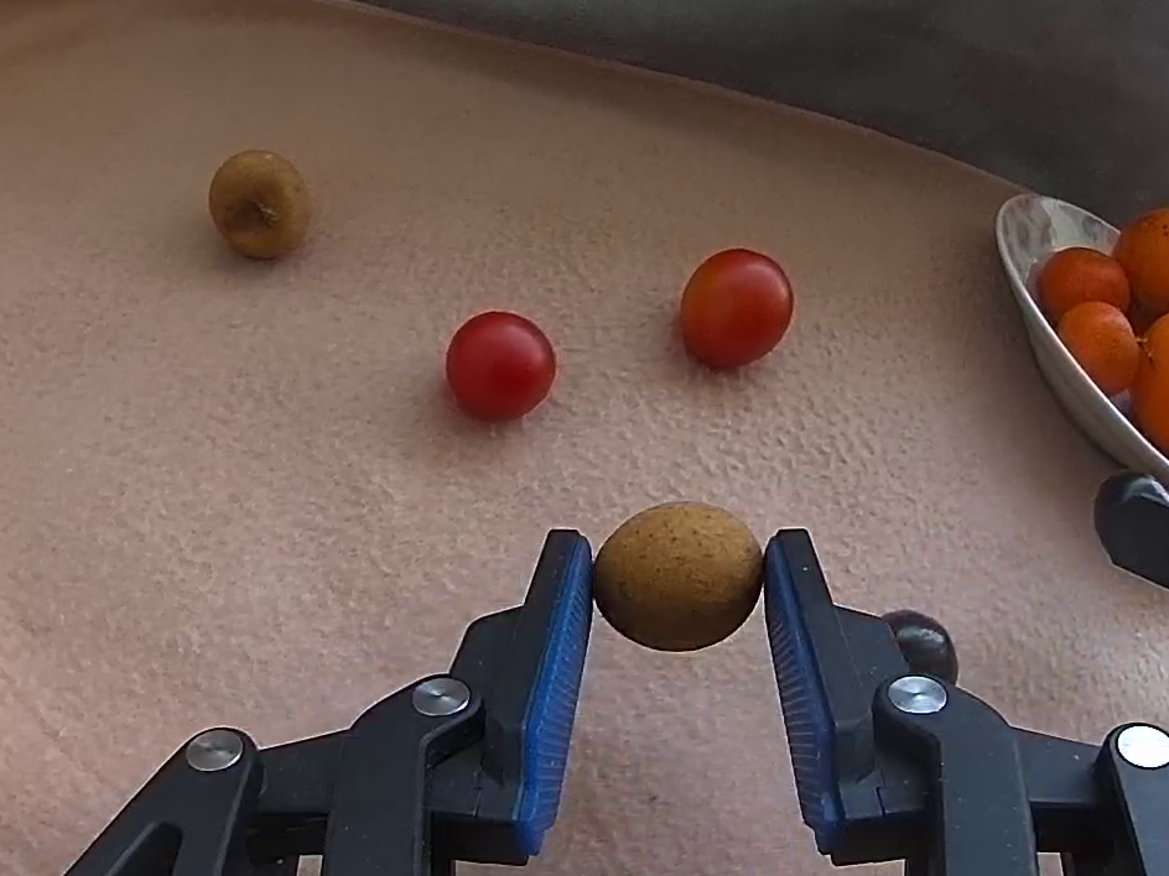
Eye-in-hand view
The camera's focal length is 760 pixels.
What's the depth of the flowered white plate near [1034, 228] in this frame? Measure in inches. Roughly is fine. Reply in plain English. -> The flowered white plate near [1034, 228] has a depth from the camera of 12 in.
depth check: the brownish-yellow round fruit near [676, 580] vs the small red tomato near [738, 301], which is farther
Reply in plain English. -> Out of the brownish-yellow round fruit near [676, 580] and the small red tomato near [738, 301], the one further from the camera is the small red tomato.
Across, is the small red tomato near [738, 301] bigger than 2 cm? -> yes
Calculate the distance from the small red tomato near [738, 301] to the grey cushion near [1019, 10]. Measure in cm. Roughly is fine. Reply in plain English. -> The direct distance between the small red tomato near [738, 301] and the grey cushion near [1019, 10] works out to 19 cm.
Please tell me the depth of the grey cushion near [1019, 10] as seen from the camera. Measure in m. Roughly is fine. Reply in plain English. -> Measured from the camera, the grey cushion near [1019, 10] is 0.27 m away.
